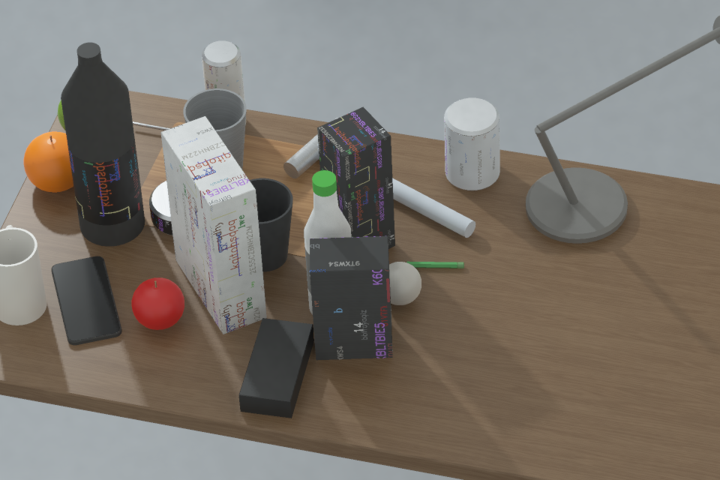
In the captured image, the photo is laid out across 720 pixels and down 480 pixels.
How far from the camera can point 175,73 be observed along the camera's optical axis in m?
5.38

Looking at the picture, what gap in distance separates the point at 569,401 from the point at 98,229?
67.9 cm

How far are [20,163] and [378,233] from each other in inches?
60.39

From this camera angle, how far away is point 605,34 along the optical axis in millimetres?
5408

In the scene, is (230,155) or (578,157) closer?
(230,155)

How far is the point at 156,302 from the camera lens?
3734 mm

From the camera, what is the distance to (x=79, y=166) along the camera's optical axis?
3795 mm

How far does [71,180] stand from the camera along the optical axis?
154.75 inches

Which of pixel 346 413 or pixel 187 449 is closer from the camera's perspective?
pixel 346 413

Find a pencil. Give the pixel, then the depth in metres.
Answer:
(437, 265), 3.833 metres

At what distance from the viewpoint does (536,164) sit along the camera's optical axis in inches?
156.28

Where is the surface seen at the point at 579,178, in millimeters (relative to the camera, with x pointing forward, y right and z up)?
(3921, 295, 82)

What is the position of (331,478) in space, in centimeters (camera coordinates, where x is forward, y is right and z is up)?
(467.9, -4.5, -38.3)

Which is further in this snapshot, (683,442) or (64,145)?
(64,145)

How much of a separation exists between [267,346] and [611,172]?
568 mm

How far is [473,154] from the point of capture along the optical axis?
3885mm

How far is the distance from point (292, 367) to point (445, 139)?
41.9 cm

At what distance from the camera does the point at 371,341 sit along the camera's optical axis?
3.71m

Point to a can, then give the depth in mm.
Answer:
[472,144], 3871 mm
